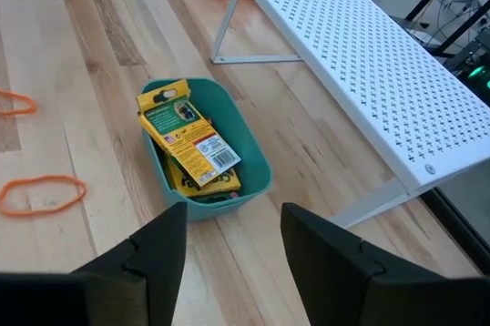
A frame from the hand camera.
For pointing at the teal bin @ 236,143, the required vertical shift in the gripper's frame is down.
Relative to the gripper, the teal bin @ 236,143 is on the right.
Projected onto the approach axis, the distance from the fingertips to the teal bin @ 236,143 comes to 23.4 centimeters.
